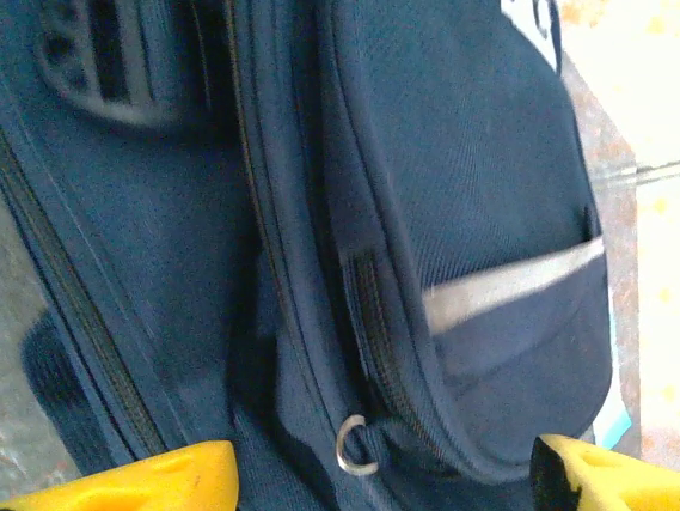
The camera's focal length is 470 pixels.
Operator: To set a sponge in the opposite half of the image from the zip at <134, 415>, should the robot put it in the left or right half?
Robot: Right.
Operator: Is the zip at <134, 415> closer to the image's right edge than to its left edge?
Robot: No.
